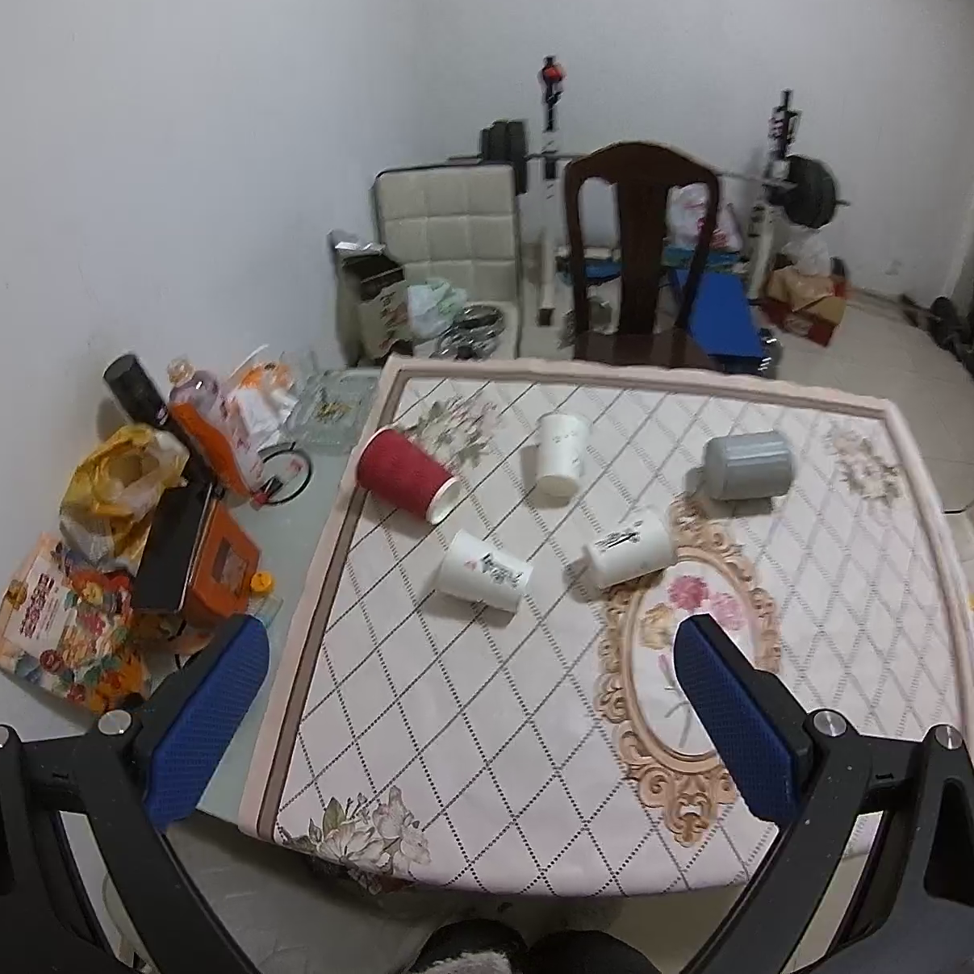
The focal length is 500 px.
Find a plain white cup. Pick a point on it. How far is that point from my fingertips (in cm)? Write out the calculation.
Where the fingertips would meet: at (466, 599), depth ≈ 13.1 cm
Plain white cup: at (474, 571), depth ≈ 48.9 cm
Forward = object depth - fingertip depth = 48.9 - 13.1 = 35.8 cm
Right of the fingertips ≈ 0.8 cm
Down from the fingertips ≈ 6.6 cm
Distance = sqrt(forward^2 + right^2 + down^2) = sqrt(35.8^2 + 0.8^2 + 6.6^2) = 36.4 cm
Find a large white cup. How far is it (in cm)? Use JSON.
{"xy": [636, 545], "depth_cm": 48.7}
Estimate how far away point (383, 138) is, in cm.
126.5
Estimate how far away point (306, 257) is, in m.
0.959
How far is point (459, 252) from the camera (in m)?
1.340
